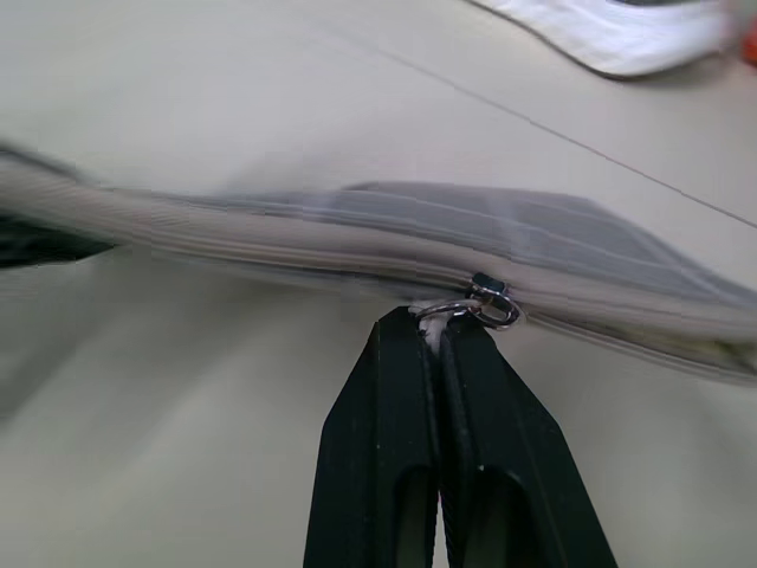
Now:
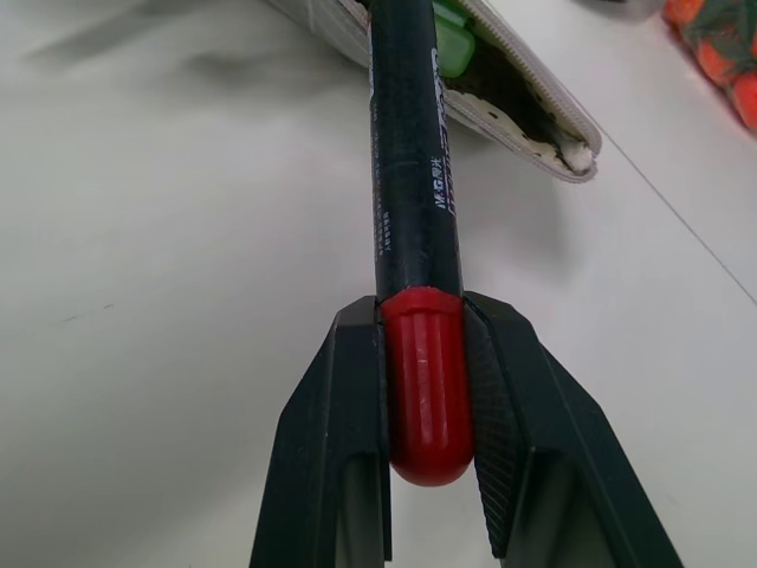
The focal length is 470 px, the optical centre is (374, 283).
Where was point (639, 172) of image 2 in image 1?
out of view
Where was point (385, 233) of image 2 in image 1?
moved
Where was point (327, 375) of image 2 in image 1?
on the gripper
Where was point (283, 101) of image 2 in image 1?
hidden
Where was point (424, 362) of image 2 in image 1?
moved
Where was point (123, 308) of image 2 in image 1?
out of view
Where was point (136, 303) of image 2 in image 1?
out of view
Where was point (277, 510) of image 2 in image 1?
on the gripper
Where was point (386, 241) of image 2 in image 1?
moved
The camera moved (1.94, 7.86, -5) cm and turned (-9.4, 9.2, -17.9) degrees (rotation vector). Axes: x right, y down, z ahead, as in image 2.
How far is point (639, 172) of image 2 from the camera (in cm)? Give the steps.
Match in image 1: out of view, so can't triangulate
Depth ≈ 28.7 cm
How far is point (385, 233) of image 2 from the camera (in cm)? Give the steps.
Match in image 1: it moved, so can't triangulate
Depth ≈ 9.6 cm
